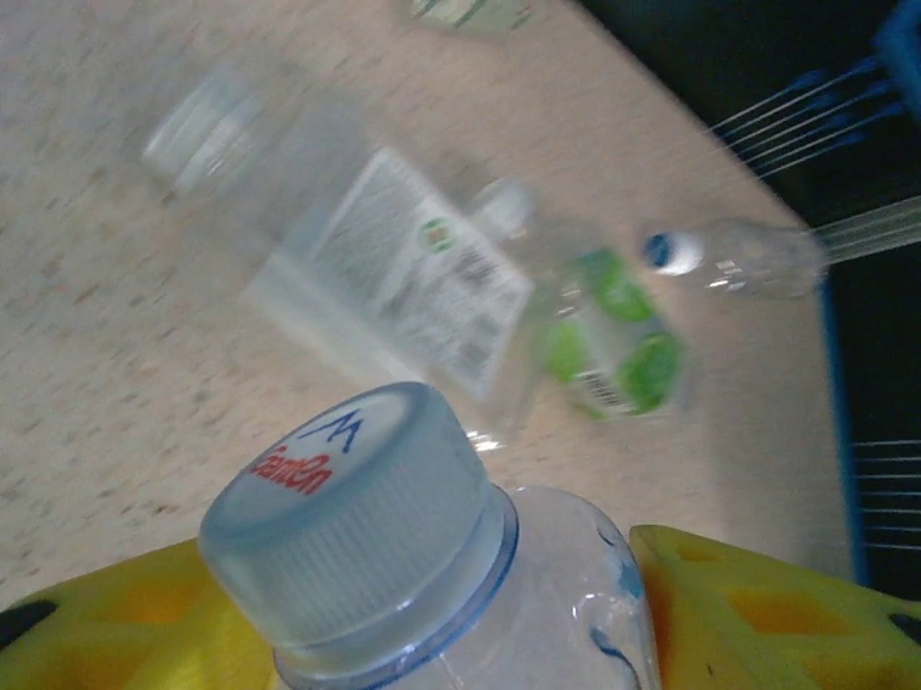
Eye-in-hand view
Horizontal direction for moving the small bottle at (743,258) to the white label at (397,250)? (left/right)

left

Given a 7 inches finger opening, is the white label too wide? Yes or no?

no

to bring the white label to the small bottle, closer to camera or farther from camera?

farther

The small bottle wider than 3 inches? Yes or no?

no

